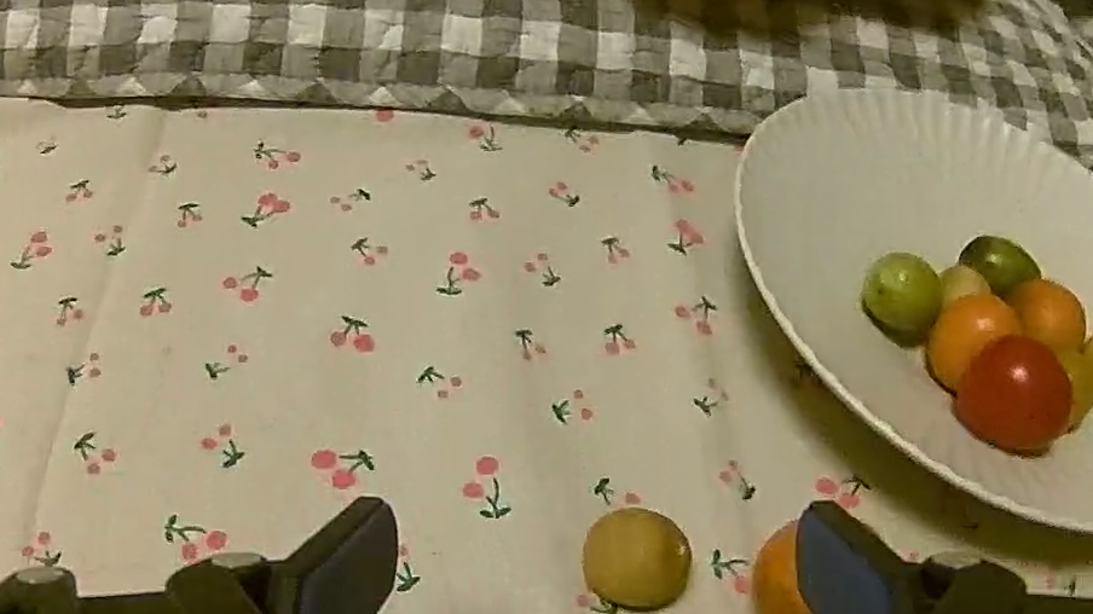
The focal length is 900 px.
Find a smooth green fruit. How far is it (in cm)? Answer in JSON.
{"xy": [901, 296], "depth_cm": 29.1}
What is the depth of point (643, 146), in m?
0.354
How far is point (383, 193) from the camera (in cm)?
31.6
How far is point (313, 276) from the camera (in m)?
0.285
